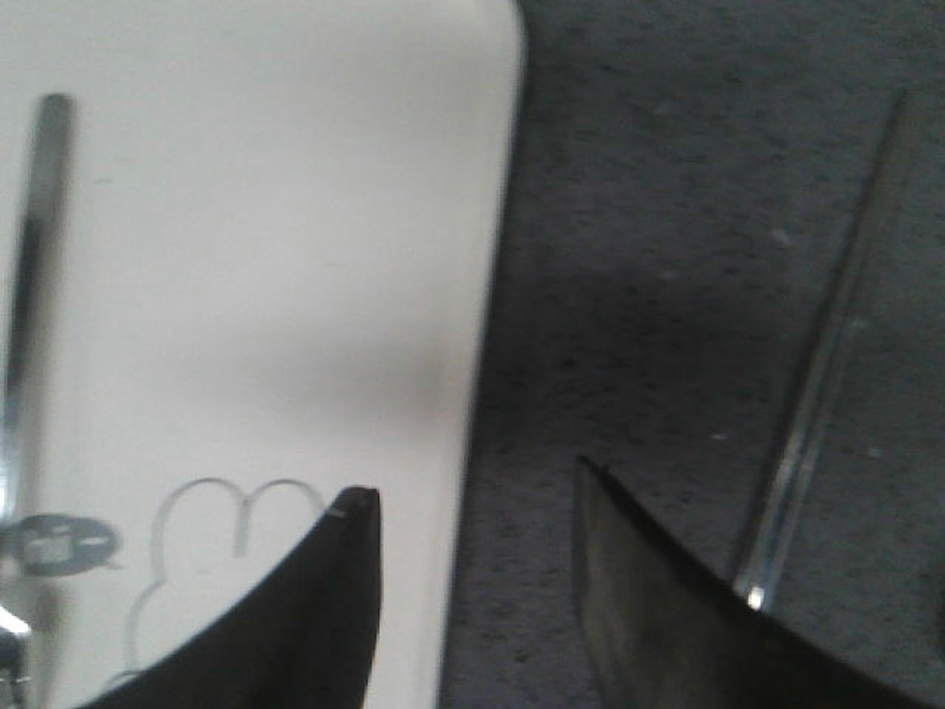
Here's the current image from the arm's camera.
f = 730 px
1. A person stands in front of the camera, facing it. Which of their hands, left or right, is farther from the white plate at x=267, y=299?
left
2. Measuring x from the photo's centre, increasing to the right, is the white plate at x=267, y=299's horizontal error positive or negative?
negative
